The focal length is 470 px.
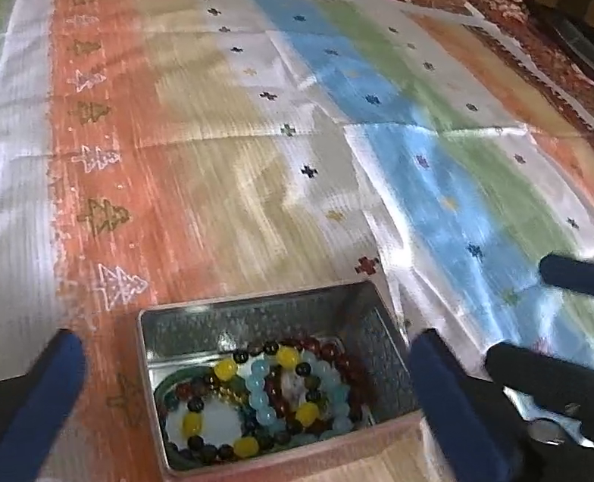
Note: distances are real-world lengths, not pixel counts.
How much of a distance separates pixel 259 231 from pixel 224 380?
14.0 centimetres

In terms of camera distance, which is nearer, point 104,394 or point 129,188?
point 104,394

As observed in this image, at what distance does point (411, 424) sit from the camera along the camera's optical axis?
22.5cm

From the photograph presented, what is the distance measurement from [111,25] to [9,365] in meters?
0.46

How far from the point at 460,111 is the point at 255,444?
53.9cm

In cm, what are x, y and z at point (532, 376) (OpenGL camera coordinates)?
(8.2, -4.7, -14.2)

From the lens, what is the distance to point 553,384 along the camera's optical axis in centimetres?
13.5

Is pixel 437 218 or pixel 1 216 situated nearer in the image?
pixel 1 216

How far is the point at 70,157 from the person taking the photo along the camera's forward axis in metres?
0.37

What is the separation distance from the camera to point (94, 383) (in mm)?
253

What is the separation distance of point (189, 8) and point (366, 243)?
0.45m

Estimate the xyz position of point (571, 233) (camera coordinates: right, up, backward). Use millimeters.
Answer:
(338, 5, -500)

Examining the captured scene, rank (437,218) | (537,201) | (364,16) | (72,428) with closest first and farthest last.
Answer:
(72,428) → (437,218) → (537,201) → (364,16)

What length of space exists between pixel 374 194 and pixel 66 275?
0.911 feet

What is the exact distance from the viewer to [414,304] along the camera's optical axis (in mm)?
353

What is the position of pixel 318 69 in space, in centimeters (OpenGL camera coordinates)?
(3.1, 22.0, -57.3)

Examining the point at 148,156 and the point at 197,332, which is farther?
the point at 148,156

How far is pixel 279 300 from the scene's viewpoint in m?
0.26

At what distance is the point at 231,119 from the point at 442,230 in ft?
0.77

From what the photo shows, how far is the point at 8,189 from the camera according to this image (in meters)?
0.32

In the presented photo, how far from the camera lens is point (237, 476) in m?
0.20

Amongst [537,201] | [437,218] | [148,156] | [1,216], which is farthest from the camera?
[537,201]

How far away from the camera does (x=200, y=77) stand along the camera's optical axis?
1.606 feet
